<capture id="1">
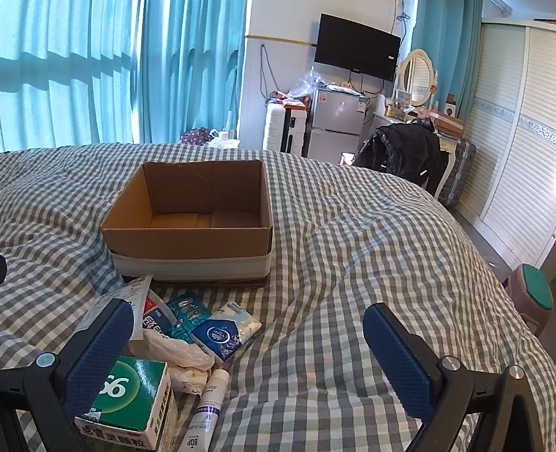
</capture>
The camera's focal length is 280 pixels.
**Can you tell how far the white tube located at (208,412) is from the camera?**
8.1 inches

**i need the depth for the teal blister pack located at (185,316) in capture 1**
12.9 inches

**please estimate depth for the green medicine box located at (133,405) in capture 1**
5.6 inches

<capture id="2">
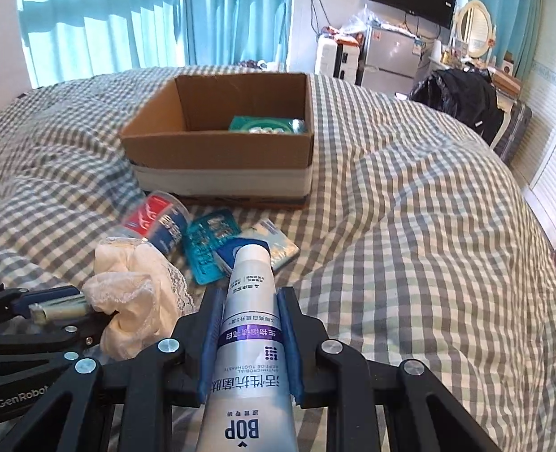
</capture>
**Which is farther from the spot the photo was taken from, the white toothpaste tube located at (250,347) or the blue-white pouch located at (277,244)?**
the blue-white pouch

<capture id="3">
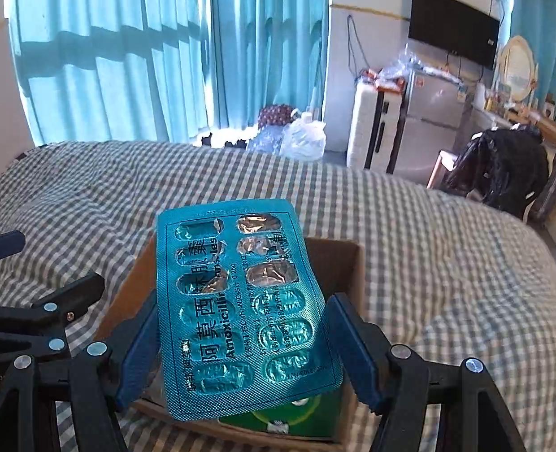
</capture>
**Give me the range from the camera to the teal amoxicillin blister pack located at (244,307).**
4.1 inches

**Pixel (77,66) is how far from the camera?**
30.2 inches

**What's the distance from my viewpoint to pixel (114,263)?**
13.4 inches

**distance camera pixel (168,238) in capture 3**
4.7 inches

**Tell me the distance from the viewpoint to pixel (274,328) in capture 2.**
3.8 inches

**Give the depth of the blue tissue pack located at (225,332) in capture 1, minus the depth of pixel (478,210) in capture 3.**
-7.2 inches

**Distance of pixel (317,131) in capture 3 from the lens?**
60.6 inches

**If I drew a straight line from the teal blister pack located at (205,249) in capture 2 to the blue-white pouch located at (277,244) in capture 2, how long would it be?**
3.1 inches

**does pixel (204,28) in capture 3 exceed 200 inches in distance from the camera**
no

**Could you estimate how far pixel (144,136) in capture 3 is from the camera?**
52.0 inches

